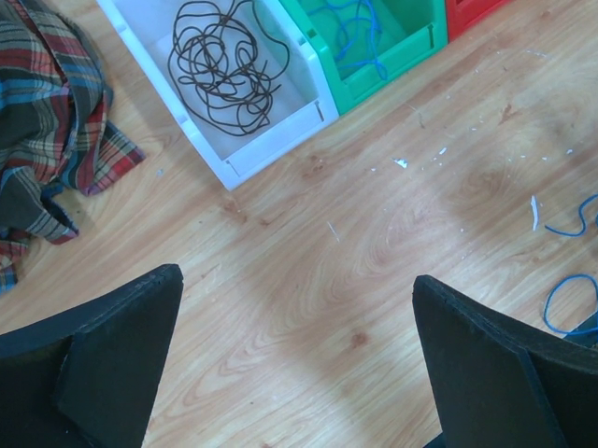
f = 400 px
> Which has the larger depth value, point [469, 385] or point [583, 255]?
point [583, 255]
> how about point [54, 115], is it farther than 0.9 m from the camera
(Y/N)
N
> Camera distance of point [462, 267] (m)?
0.385 m
> What's the range from the camera to point [369, 256] (m)?
0.385 m
> Range to point [311, 96] (m)?
0.363 m
> what is distance of point [153, 151] to the camera
In m, please.
0.389 m
